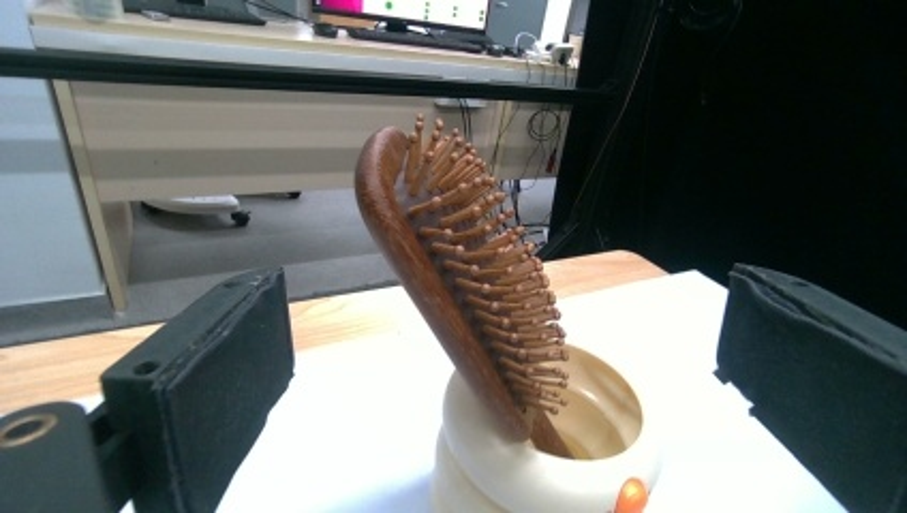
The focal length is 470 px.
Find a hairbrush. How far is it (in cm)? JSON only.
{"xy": [465, 261], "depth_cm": 14.5}
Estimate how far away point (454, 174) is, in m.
0.148
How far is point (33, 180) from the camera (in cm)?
103.5
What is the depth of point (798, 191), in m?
1.148
